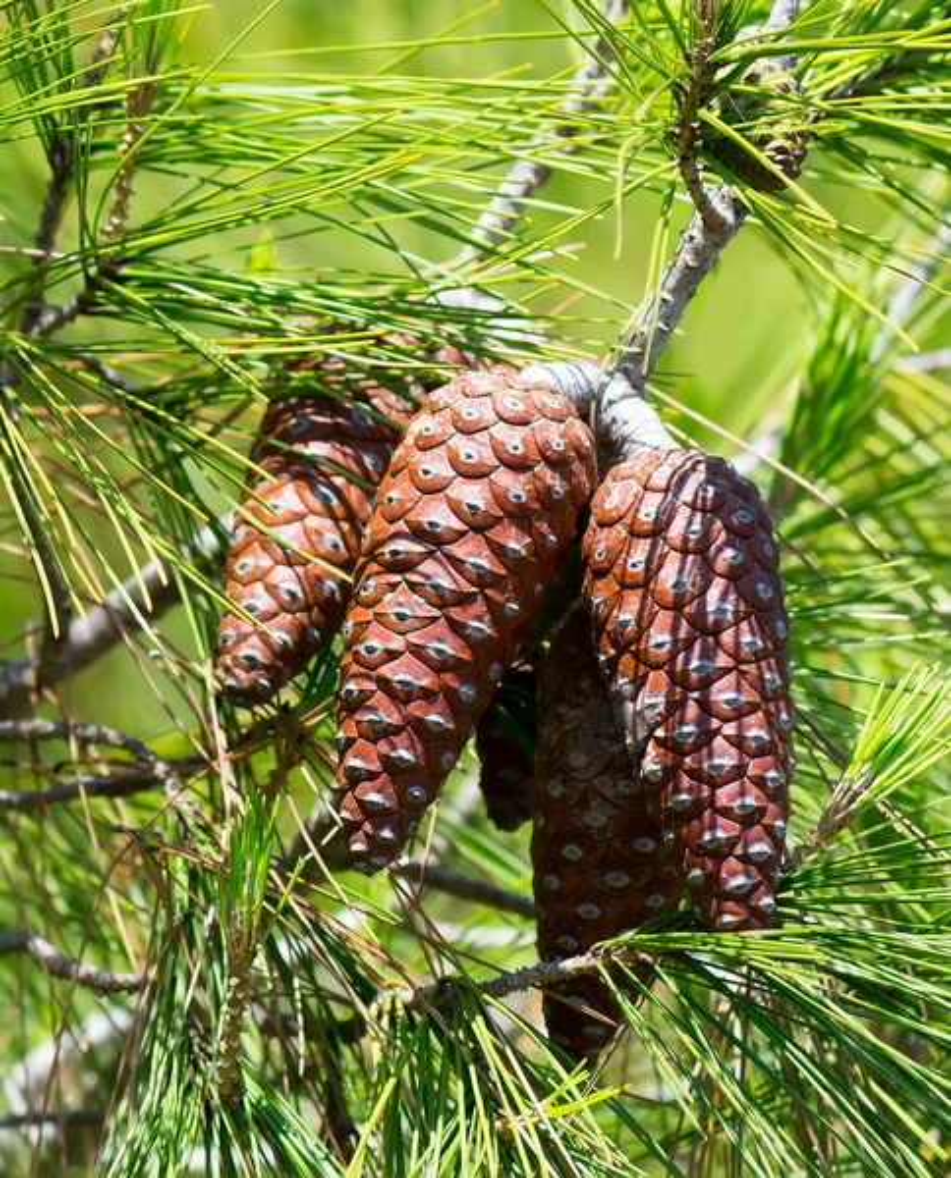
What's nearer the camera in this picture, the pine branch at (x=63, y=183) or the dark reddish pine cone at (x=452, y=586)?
dark reddish pine cone
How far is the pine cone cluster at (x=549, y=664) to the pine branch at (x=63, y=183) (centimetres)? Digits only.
16.3
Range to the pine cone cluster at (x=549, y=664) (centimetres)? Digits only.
46.1
